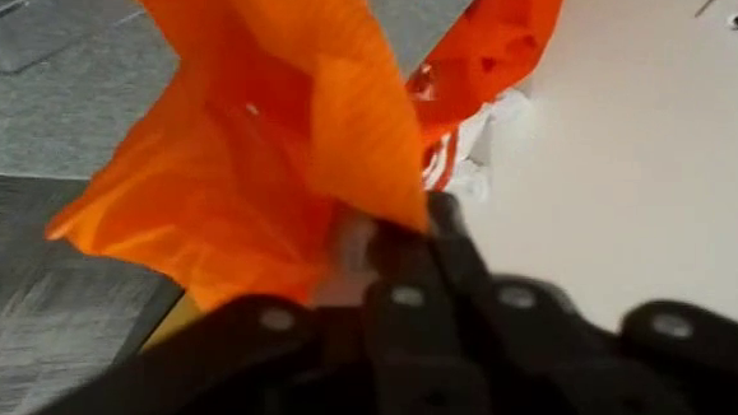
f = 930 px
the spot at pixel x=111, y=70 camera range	45.3 centimetres.
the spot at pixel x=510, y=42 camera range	148.6 centimetres.
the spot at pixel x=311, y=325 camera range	12.2 centimetres.
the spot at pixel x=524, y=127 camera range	166.4 centimetres.
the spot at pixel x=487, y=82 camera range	146.1 centimetres.
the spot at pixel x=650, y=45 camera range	151.7 centimetres.
